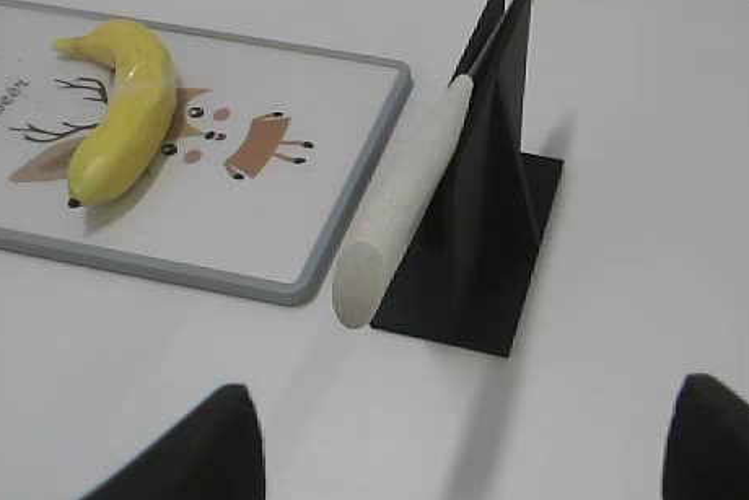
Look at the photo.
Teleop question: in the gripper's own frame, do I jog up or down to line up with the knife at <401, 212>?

Go down.

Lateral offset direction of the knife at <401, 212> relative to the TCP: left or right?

Left, that's it.

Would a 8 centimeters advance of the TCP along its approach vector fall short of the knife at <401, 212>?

Yes

